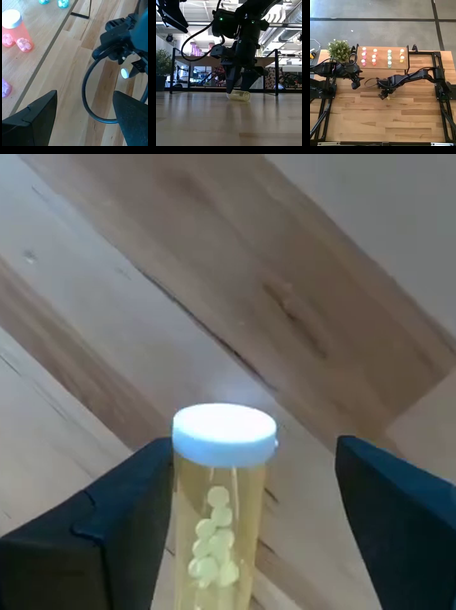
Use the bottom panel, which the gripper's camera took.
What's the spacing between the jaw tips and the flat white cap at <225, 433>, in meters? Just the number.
0.013
